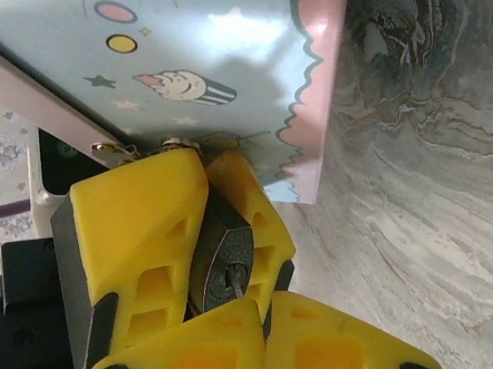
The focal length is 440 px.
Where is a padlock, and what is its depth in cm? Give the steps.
Location: (222, 256)
Endpoints: (195, 248), (253, 262)
Size in the image = √((253 − 195)² + (262 − 248)²) = 60 px
Physical size ≈ 1.5 cm
Depth = focal length × physical size ÷ size in the image = 440 × 1.5 ÷ 60 = 11.0 cm
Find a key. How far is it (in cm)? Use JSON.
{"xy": [237, 285], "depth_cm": 11.3}
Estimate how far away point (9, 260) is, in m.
0.154
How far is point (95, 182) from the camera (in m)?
0.114
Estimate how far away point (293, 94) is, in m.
0.087
